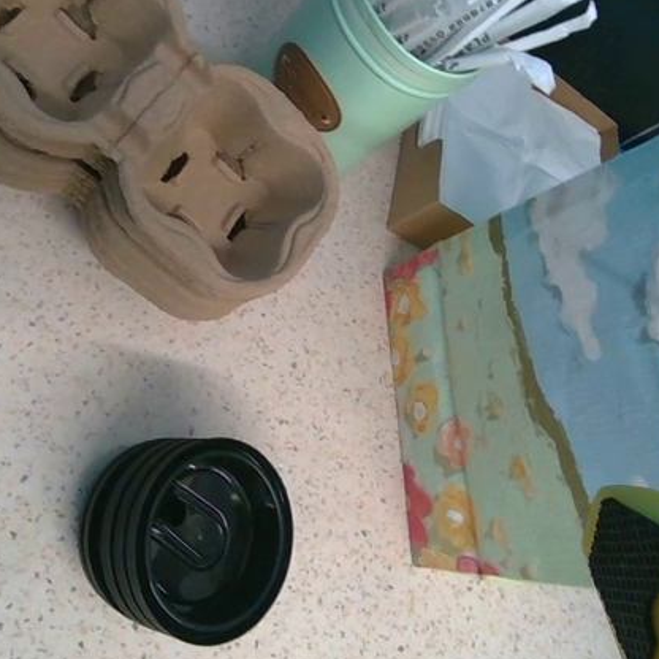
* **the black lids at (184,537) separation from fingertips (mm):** 222
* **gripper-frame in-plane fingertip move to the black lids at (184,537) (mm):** 45 left, 167 down
